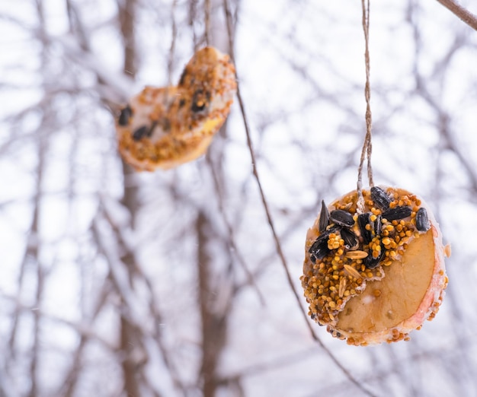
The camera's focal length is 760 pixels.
(1) Find the real distance, not the image one, between the spot at 332,293 and the black sunflower seed located at 324,217. [inches]
Solution: I'd say 1.1 inches.
(2) What is the Euclidean distance between the spot at 182,133 and the spot at 341,254? [inches]
Solution: My estimate is 3.1 inches.
(3) From the viewpoint of this shot, is the spot at 182,133 under 5 inches away? (yes/no)
Solution: No
(4) Quick one: depth of the black sunflower seed located at 324,217? [inches]
Solution: Maybe 11.3 inches.
(5) Depth estimate for the spot at 332,293, please. [inches]
Solution: I'd say 11.0 inches.
(6) What is the depth value of the spot at 425,266? [inches]
Solution: I'd estimate 10.6 inches.
(7) So how far away from us is the spot at 341,254 in this picture? [inches]
Solution: Depth: 10.9 inches.
